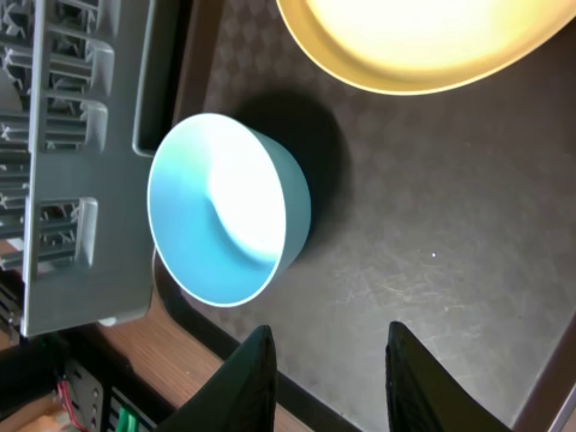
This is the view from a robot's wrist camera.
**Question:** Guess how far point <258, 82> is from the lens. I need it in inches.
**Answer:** About 10.6 inches

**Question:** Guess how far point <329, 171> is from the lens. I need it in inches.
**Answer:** About 9.6 inches

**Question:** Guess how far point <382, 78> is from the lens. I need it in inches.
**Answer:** About 8.2 inches

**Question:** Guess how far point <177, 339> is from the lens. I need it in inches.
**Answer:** About 14.3 inches

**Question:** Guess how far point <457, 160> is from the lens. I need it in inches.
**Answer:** About 7.8 inches

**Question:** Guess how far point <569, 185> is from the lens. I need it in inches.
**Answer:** About 6.7 inches

